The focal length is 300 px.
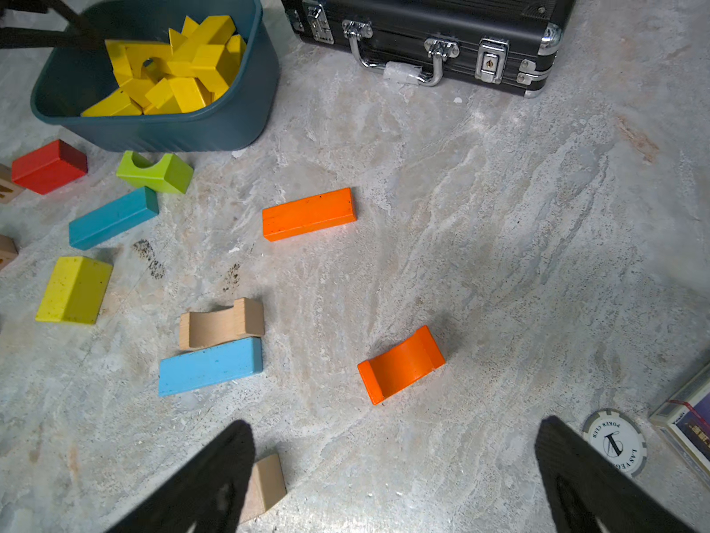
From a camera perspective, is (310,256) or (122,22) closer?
(310,256)

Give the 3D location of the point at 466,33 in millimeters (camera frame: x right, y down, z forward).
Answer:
(104, -201, 267)

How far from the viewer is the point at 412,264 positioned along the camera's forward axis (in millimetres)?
271

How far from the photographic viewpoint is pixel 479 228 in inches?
10.48

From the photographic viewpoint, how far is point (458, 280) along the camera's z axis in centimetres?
25.7

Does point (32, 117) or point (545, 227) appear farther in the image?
point (32, 117)

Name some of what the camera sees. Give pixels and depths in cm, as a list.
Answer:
- orange arch block (400,364): 23.8 cm
- poker chip (615,441): 19.7 cm

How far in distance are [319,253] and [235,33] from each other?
0.28 meters

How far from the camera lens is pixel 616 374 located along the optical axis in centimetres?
21.1

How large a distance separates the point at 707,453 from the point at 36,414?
535mm

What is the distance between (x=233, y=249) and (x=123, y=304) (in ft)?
0.39

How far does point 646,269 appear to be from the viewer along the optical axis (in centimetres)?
22.5

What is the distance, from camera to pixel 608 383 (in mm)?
210

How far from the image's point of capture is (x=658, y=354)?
8.17 inches

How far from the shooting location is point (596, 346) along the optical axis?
0.22 m

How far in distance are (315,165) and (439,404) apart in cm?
24.8

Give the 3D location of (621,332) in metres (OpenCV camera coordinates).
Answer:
(0.211, 0.049, 0.217)
